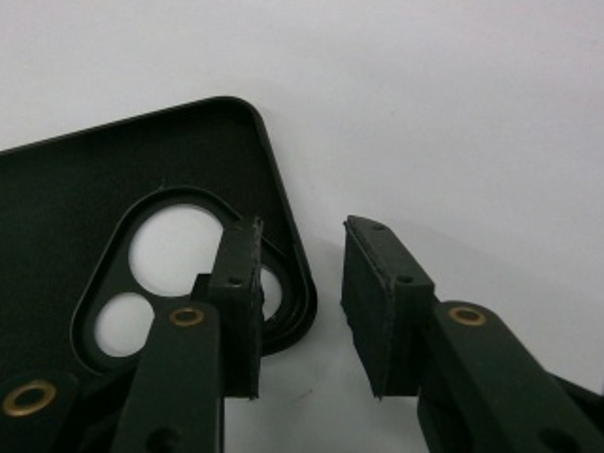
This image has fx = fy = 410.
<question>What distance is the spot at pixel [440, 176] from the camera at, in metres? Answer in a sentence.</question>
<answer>The spot at pixel [440, 176] appears at a camera distance of 0.131 metres.</answer>
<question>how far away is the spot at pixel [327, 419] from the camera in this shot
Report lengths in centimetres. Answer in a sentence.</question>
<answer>The camera is separated from the spot at pixel [327, 419] by 10.3 centimetres.</answer>
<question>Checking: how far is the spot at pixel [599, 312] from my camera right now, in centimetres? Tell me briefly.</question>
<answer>The spot at pixel [599, 312] sits 11.5 centimetres from the camera.</answer>
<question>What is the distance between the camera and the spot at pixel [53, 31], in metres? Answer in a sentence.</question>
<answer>The spot at pixel [53, 31] appears at a camera distance of 0.155 metres.</answer>
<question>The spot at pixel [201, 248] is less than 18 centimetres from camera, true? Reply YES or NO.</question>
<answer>YES</answer>
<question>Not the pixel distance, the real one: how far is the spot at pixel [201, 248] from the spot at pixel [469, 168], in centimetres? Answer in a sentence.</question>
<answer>The spot at pixel [469, 168] lies at a distance from the spot at pixel [201, 248] of about 8.6 centimetres.</answer>
